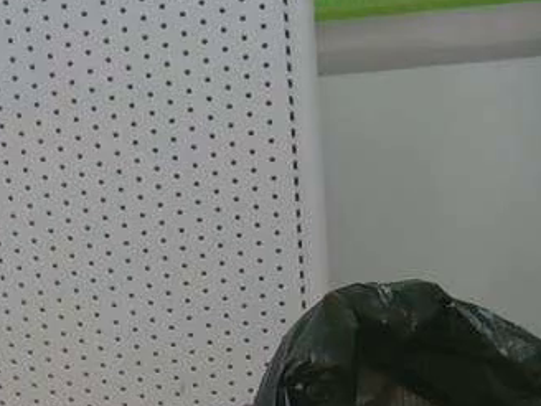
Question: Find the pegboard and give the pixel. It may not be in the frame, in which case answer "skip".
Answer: (20,202)

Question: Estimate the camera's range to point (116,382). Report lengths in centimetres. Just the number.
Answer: 58.5

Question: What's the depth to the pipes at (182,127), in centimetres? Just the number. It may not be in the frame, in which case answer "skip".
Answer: skip

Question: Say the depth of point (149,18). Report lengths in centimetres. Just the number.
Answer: 56.8

